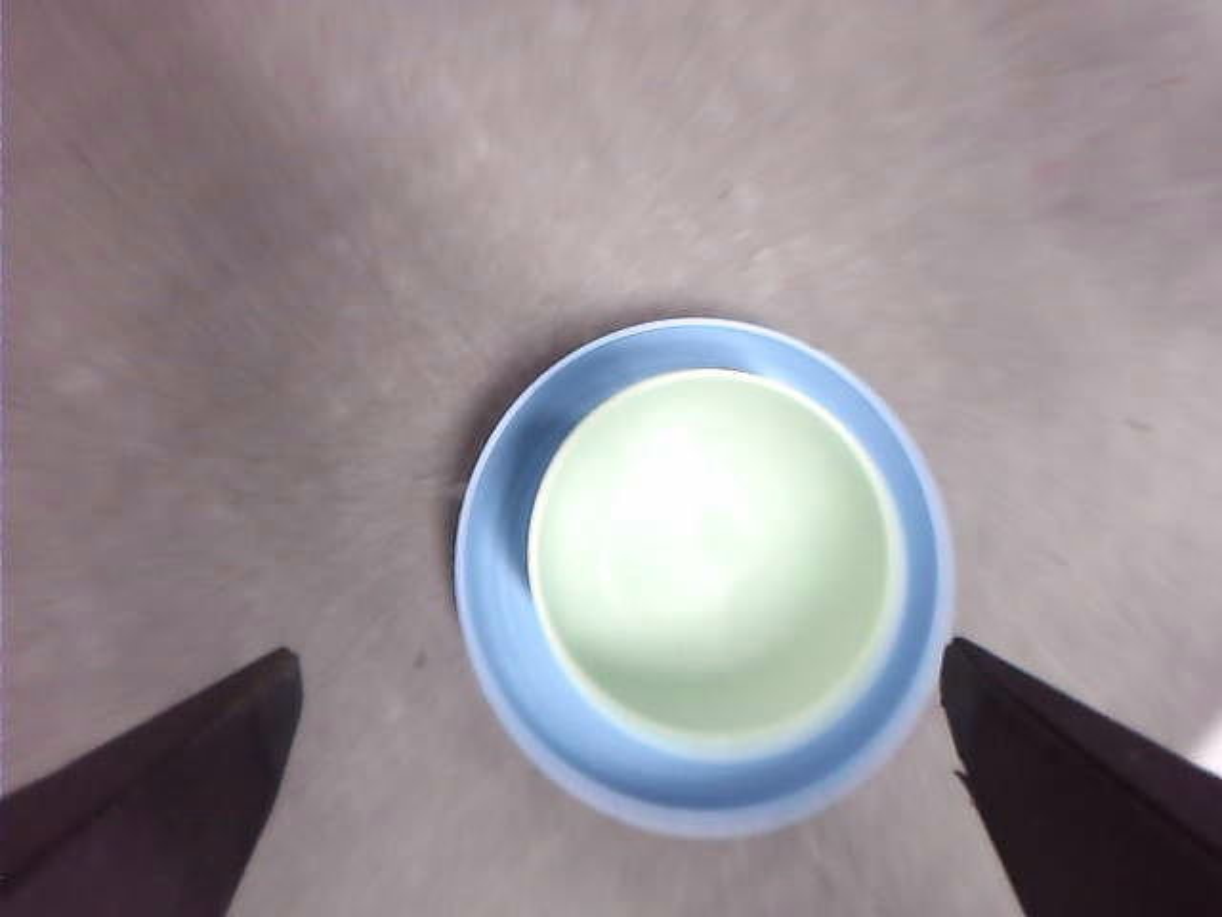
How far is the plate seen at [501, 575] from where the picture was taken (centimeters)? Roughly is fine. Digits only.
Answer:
34
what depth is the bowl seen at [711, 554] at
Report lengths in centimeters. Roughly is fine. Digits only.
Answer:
36
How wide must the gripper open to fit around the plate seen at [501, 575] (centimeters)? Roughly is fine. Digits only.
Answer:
20
